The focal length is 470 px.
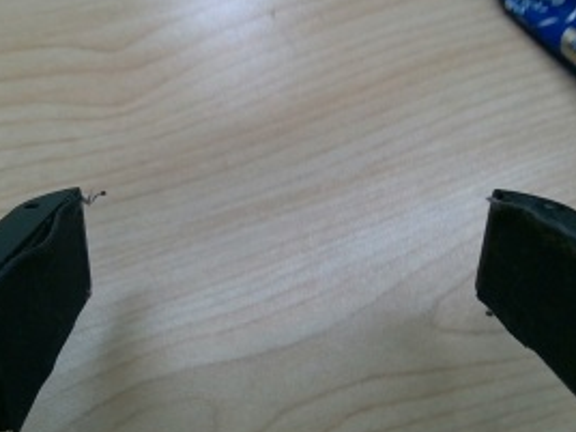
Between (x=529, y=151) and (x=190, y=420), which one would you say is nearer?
(x=190, y=420)

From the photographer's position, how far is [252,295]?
115 mm

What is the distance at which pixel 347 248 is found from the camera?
4.87 inches

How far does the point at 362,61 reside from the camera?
0.157 metres

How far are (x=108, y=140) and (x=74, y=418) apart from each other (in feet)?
0.250

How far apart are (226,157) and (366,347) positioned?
0.064 m

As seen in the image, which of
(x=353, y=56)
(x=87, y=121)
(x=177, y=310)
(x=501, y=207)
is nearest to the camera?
(x=501, y=207)

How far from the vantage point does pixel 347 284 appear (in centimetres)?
11.9

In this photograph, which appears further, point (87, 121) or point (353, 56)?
point (353, 56)

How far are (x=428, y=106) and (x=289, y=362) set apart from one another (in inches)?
3.54

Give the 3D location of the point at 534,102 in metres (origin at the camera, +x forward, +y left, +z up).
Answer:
(0.153, -0.076, 0.036)

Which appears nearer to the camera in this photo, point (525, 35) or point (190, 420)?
point (190, 420)

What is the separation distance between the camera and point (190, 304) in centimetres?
11.3

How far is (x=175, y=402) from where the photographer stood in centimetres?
10.2

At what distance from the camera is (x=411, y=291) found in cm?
11.9

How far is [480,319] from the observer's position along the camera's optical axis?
0.118 meters

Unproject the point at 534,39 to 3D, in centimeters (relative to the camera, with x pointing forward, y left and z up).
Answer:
(16.6, -8.3, 6.0)

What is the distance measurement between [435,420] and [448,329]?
21mm

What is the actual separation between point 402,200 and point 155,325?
0.073 m

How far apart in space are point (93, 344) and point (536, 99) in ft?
0.483

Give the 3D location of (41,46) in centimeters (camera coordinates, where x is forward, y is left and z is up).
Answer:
(15.1, 8.5, 5.9)

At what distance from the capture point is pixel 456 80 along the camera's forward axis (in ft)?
0.510

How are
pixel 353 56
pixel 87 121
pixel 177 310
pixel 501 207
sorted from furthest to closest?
pixel 353 56
pixel 87 121
pixel 177 310
pixel 501 207
